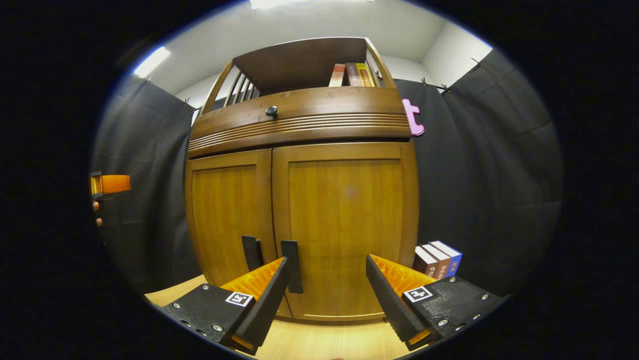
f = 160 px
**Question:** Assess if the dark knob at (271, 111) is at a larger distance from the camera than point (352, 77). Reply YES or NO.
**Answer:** NO

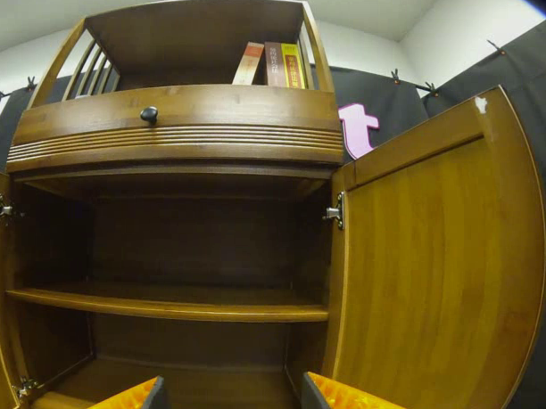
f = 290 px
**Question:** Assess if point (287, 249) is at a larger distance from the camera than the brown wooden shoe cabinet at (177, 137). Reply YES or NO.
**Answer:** YES

